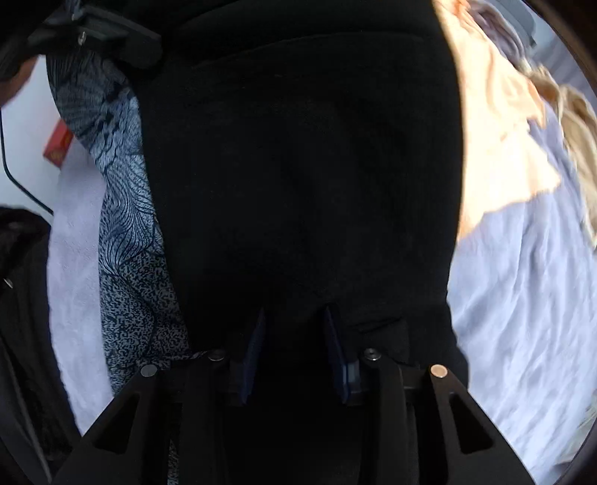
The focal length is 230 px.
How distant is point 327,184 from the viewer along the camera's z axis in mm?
109

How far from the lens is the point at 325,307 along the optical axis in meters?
0.112

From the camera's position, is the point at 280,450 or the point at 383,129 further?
the point at 383,129

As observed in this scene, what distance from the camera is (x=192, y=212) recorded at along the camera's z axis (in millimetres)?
107

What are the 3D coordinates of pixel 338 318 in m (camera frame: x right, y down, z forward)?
(0.020, 0.029, 0.098)

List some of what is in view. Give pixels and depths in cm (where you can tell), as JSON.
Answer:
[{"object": "pants", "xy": [298, 168], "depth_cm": 10.8}, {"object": "red box", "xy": [58, 146]}]

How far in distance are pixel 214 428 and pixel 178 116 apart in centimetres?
14.4

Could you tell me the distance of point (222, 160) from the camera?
0.106 meters

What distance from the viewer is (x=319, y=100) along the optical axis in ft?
0.346

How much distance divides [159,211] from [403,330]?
151mm

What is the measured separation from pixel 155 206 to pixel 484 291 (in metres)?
0.225

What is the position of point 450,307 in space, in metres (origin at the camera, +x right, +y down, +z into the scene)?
(0.103, 0.035, 0.121)

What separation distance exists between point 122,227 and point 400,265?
155mm

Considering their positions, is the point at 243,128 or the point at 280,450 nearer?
the point at 280,450

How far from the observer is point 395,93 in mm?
103

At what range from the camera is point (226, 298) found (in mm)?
108

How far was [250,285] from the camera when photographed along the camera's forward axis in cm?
10.9
